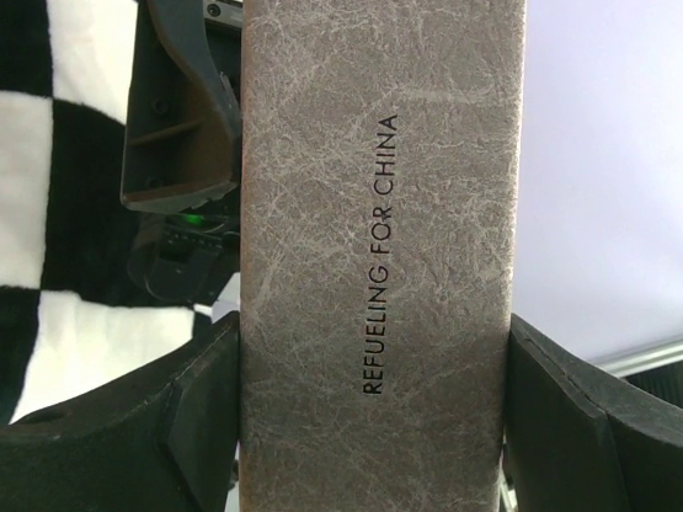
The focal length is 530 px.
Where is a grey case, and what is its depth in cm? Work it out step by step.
Position in the image: (384, 36)
Edges: (241, 242), (512, 242)
Size in pixels = 512 - 241 = 271 px
Physical size ≈ 6.3 cm
Depth = focal length × physical size / size in pixels = 530 × 6.3 / 271 = 12.3 cm
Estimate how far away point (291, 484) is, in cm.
12.4
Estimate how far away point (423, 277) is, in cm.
12.3
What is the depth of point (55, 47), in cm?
44.1
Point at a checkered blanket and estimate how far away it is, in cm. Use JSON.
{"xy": [4, 316], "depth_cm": 33.2}
